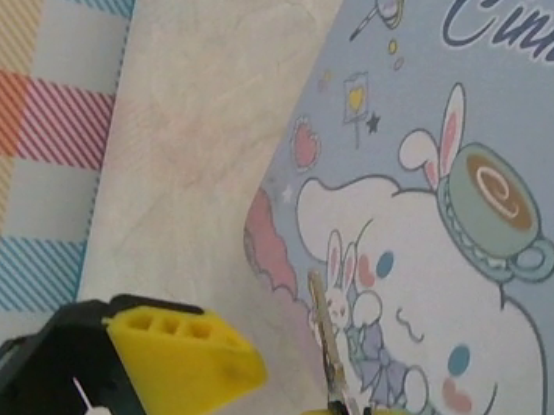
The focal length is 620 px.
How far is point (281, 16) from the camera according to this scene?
38.5 cm

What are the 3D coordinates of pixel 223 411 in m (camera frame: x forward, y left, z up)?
(0.383, 0.032, -0.126)

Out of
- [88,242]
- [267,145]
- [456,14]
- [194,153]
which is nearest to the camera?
[456,14]

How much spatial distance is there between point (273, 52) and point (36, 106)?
1.295ft

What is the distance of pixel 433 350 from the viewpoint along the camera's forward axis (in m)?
0.14

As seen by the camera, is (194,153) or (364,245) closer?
(364,245)

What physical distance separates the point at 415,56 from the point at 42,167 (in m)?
0.62

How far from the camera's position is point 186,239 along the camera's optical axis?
0.46 meters

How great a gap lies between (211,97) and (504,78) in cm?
34.0

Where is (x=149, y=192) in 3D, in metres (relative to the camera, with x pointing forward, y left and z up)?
(0.544, 0.109, 0.013)

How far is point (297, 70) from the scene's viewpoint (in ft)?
1.18

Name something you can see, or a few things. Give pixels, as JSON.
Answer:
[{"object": "key", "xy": [326, 333]}]

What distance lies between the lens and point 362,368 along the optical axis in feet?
0.54

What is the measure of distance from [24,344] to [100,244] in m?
0.41

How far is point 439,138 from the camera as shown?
150 millimetres

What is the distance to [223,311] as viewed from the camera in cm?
39.8

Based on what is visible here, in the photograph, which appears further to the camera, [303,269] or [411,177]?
[303,269]

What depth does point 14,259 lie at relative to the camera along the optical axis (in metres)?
0.71
